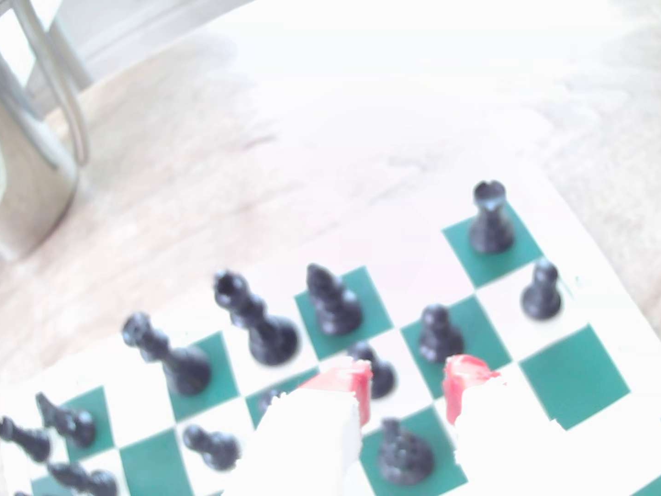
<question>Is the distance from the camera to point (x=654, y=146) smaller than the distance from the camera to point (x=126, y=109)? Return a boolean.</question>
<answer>true</answer>
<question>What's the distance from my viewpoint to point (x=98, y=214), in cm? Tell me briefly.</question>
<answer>It's roughly 34.1 cm from the lens.</answer>
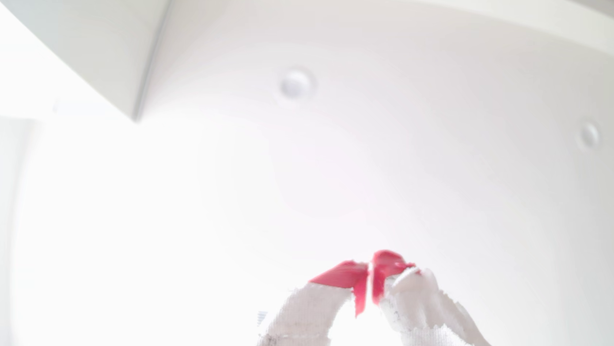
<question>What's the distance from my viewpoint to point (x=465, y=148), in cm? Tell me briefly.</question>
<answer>It's roughly 43.7 cm from the lens.</answer>
